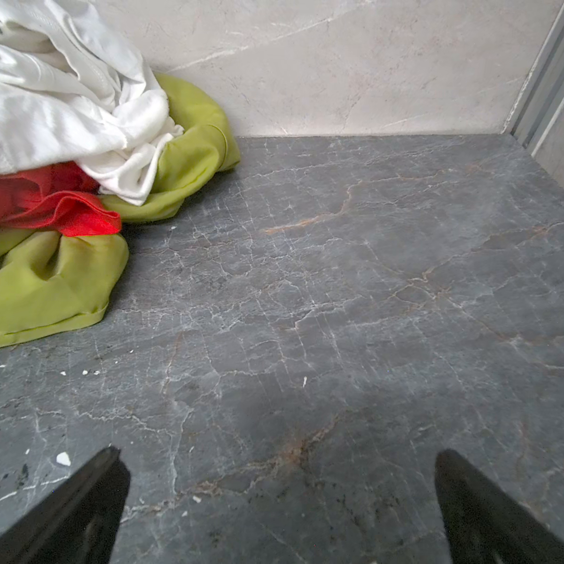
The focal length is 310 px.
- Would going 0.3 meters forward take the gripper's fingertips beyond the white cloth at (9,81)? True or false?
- true
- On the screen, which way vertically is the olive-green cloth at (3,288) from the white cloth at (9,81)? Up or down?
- down
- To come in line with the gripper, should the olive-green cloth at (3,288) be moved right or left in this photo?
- right
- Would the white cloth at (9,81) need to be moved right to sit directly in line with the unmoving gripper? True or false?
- true
